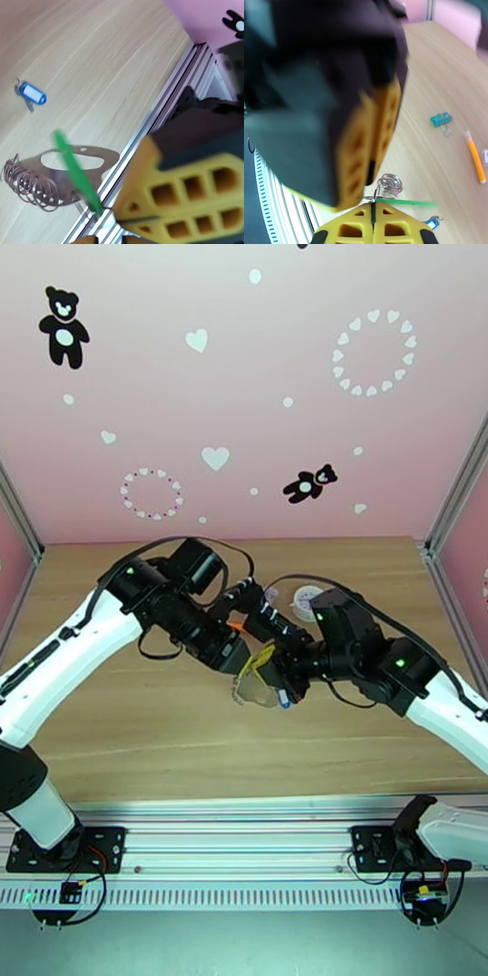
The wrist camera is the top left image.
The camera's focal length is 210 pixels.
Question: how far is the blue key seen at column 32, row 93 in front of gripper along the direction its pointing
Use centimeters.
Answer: 24.1 cm along the approach axis.

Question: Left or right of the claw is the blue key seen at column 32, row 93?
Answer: Left, judging by the image.

